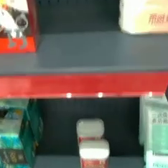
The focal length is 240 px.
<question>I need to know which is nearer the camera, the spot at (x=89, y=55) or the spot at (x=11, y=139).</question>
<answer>The spot at (x=89, y=55).</answer>
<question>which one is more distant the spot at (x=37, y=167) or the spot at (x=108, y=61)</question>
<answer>The spot at (x=37, y=167).</answer>
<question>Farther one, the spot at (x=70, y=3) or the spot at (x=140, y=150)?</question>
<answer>The spot at (x=140, y=150).</answer>
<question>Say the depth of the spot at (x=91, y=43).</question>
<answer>48.7 cm.</answer>
